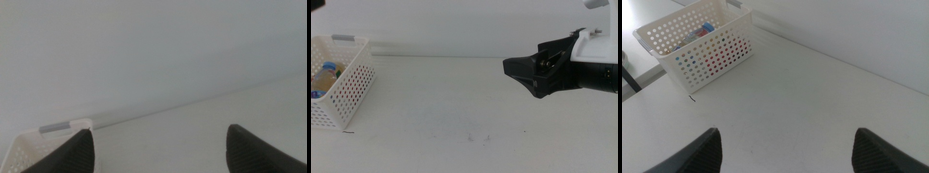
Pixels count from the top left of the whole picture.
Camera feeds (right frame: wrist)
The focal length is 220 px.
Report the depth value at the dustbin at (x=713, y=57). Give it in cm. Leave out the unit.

55.3

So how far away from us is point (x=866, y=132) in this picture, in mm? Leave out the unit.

107

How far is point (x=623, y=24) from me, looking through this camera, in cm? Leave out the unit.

84.9

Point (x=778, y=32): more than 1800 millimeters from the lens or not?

No.

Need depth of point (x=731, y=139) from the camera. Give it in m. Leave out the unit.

0.480

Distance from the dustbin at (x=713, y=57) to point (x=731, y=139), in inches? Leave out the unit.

8.3

